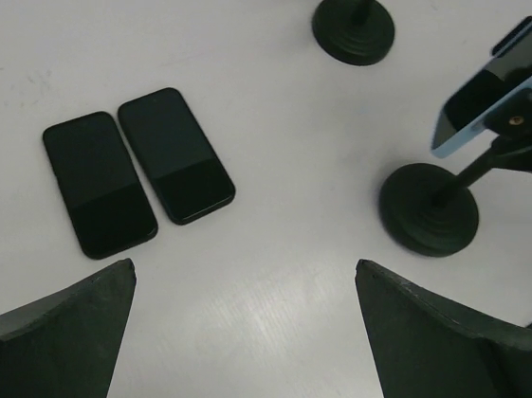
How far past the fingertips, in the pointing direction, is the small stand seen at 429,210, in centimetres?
18.5 cm
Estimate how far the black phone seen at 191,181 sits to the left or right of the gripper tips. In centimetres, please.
left: 5.8 cm
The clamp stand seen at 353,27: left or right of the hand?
right
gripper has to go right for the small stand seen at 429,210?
yes
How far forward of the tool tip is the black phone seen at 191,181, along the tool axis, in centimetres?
19.8 cm
